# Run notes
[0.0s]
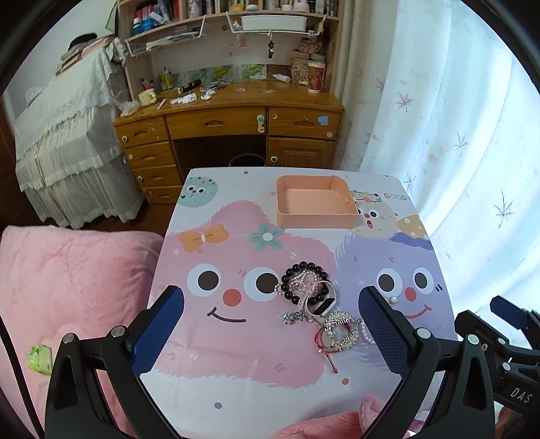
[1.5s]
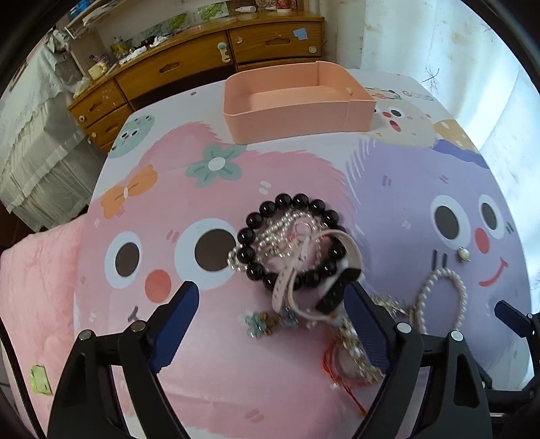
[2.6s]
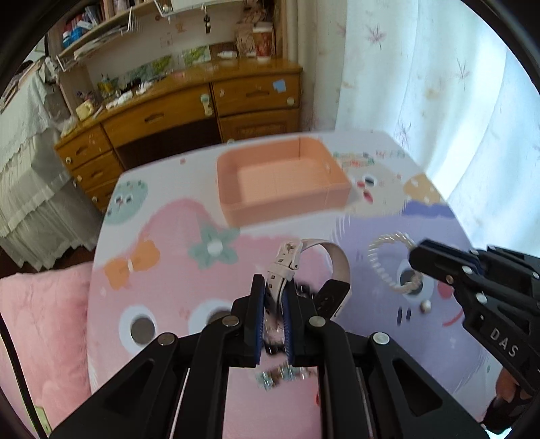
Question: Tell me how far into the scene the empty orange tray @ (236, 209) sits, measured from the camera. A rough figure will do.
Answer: About 25 centimeters.

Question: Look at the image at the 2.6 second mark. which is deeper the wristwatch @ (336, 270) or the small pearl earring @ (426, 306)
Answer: Farther: the small pearl earring

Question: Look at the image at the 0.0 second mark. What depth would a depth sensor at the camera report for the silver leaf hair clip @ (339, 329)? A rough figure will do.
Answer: 32 centimeters, roughly.

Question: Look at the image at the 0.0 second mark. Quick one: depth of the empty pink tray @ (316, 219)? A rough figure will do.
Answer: I'd estimate 43 centimeters.

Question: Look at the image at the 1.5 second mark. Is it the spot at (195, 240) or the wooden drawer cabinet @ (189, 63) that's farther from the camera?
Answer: My answer is the wooden drawer cabinet @ (189, 63).

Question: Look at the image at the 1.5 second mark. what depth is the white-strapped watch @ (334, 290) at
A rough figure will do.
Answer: Depth: 15 centimeters.

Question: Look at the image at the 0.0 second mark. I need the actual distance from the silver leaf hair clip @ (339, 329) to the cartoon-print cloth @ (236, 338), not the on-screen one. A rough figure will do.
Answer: That's roughly 18 centimeters.

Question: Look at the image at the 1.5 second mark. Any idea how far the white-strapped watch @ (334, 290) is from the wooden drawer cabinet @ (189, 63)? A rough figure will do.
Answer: I get 86 centimeters.

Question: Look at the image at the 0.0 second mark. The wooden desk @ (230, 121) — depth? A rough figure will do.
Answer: 85 centimeters.

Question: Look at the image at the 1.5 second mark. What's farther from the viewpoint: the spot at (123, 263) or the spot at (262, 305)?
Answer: Probably the spot at (123, 263).

